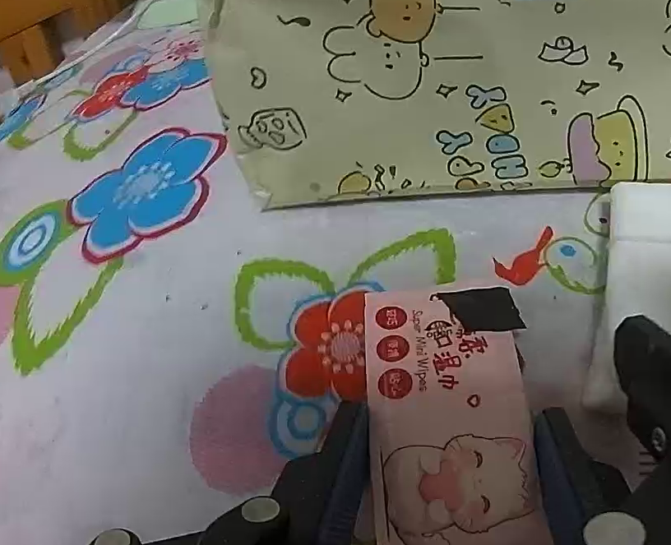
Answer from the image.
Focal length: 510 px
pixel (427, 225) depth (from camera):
0.177 m
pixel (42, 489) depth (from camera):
0.134 m
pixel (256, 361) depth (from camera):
0.152 m
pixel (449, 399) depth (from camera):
0.119 m
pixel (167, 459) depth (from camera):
0.135 m
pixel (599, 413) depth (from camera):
0.117 m
